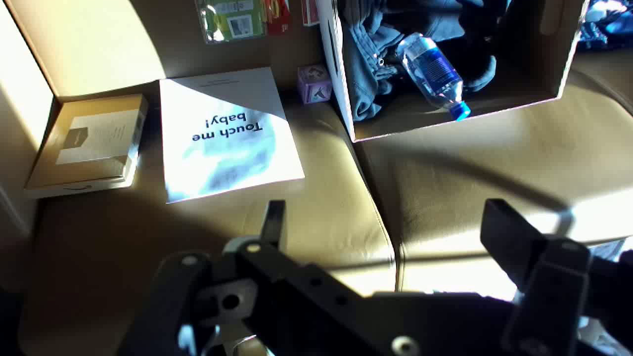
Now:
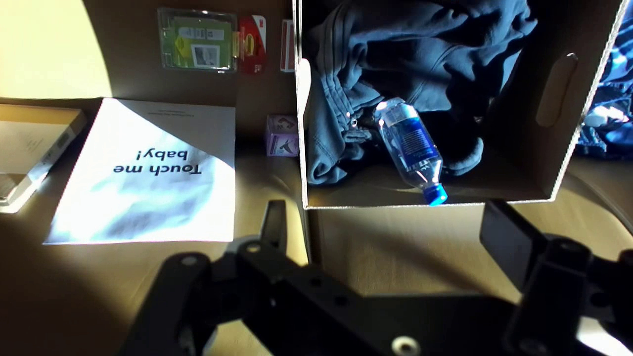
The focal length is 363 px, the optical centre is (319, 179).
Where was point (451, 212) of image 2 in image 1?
[475, 123]
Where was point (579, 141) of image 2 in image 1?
[581, 39]
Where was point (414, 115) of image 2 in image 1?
[433, 46]
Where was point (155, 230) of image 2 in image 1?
[244, 178]
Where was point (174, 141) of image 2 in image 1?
[230, 106]
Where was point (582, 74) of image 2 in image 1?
out of view
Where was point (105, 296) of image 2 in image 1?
[222, 234]
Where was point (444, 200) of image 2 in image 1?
[468, 115]
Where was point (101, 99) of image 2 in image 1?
[157, 81]
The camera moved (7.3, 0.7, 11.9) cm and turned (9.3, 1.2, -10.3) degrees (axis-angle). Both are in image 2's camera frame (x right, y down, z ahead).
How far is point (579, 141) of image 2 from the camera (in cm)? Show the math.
Match in image 1: (581, 39)
Lens distortion: small
Corrected for the turn = (581, 39) rotated by (-9.3, -1.2, 10.3) degrees = (575, 149)
Shift in y = 149 − 141 = 8 px, too small to triangulate
Depth by eye ≈ 83.9 cm
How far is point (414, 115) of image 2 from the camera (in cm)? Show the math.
Match in image 1: (433, 46)
Lens distortion: small
Corrected for the turn = (433, 46) rotated by (-9.3, -1.2, 10.3) degrees = (436, 130)
Shift in x = 436 − 414 = 22 px
Pixels from centre = 436 − 319 = 117 px
Depth = (focal length × move right − pixels from centre × move ahead) ÷ shift = (363 × 7.3 − 117 × 11.9) ÷ 22 = (2649.9 − 1392.3) ÷ 22 = 1257.6 ÷ 22 = 57.2 cm
